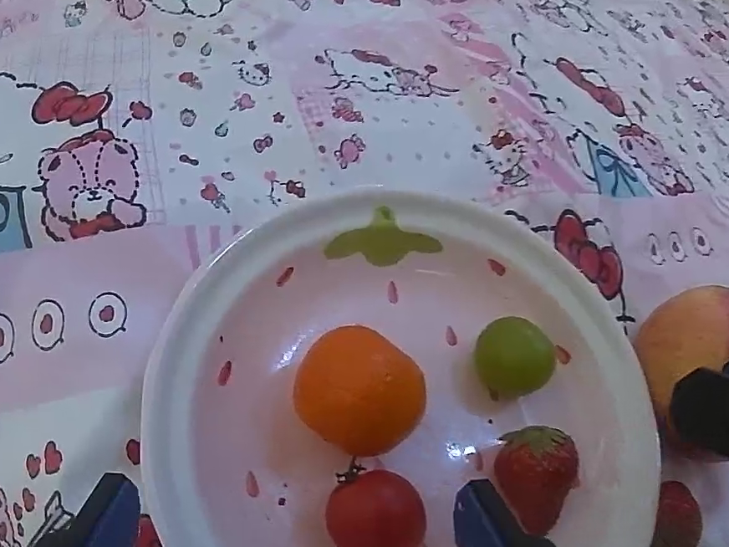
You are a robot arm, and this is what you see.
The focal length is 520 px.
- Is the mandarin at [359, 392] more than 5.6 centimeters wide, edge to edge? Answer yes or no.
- no
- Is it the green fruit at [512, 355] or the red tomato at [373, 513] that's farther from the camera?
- The green fruit is farther.
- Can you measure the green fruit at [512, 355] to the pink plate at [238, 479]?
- Around 11.1 centimeters.
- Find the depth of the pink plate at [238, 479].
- 16.9 centimeters.
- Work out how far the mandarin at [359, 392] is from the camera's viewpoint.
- It's 15.5 centimeters away.
